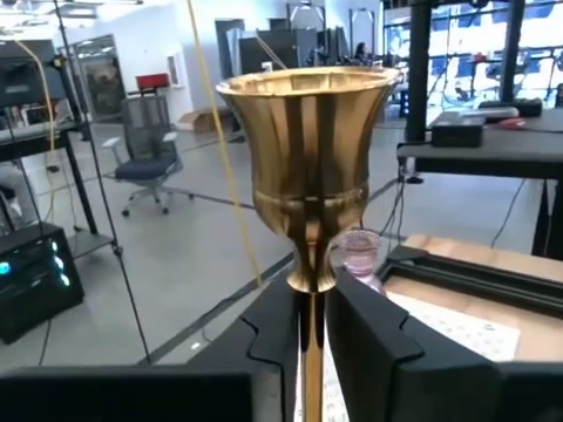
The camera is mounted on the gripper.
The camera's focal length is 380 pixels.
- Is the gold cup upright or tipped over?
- The gold cup is upright.
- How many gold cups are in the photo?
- Just one
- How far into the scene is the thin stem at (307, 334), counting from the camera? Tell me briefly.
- 0.10 metres, roughly.
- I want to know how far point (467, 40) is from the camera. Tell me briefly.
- 4.21 metres or so.
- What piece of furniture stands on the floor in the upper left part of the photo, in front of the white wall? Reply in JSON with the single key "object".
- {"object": "office chair"}
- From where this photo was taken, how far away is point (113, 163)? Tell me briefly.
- 4.13 metres or so.
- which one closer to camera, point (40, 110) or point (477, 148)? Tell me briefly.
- point (477, 148)
